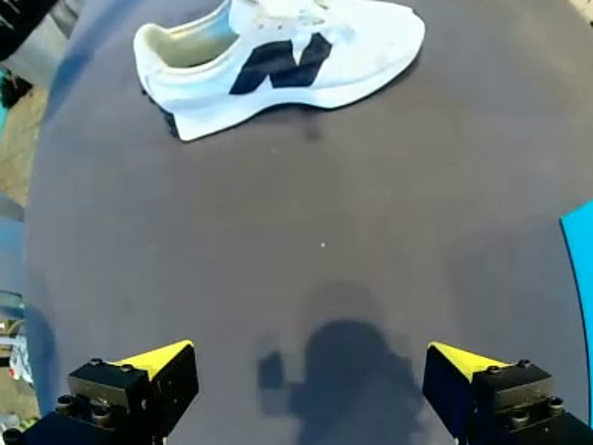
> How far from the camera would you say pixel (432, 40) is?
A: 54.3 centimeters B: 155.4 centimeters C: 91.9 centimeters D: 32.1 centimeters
D
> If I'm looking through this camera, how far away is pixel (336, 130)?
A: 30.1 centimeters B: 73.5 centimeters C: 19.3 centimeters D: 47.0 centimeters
A
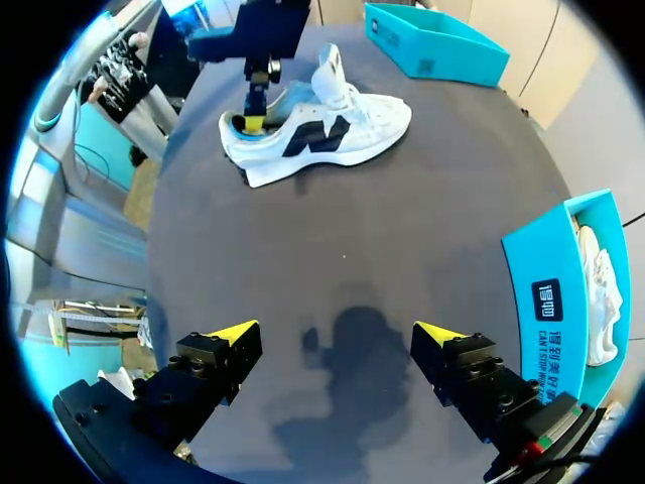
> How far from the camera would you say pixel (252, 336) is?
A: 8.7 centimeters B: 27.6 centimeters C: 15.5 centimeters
A
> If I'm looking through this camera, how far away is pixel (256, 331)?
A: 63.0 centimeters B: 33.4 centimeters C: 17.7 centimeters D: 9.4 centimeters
D
